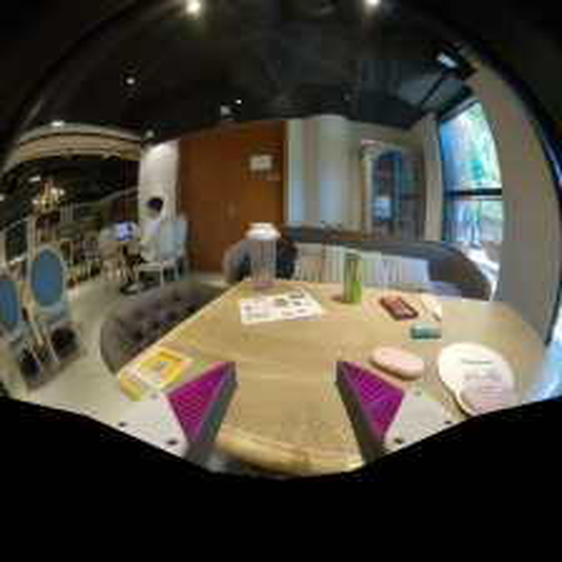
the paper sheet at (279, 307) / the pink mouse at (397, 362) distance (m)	0.35
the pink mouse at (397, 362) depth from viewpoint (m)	0.33
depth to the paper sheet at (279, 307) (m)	0.60
